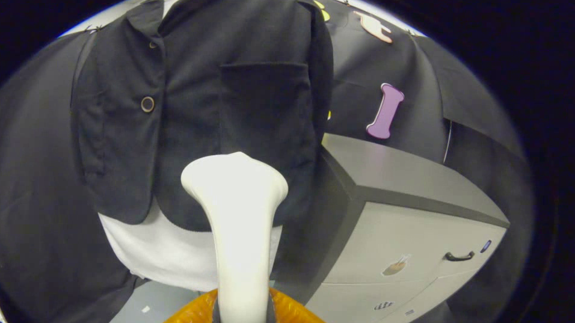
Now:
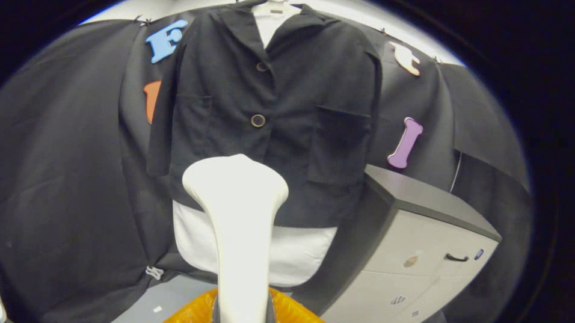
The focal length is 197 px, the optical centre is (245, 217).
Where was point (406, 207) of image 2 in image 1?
[375, 197]
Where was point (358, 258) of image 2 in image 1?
[316, 263]
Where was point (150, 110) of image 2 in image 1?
hidden
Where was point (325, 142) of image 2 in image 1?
[240, 111]
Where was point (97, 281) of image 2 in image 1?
[85, 287]
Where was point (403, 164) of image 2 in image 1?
[386, 134]
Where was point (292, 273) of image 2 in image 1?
hidden
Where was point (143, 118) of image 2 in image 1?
hidden
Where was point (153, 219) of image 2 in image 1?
hidden
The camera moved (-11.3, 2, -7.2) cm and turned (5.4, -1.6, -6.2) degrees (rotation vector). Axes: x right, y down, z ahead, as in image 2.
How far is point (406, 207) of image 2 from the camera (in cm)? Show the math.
Same point in image 1: (375, 197)
Lens distortion: too large to triangulate
Depth by eye ≈ 22.3 cm
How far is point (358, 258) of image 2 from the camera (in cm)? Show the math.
Same point in image 1: (316, 263)
Lens distortion: too large to triangulate
Depth by eye ≈ 31.5 cm
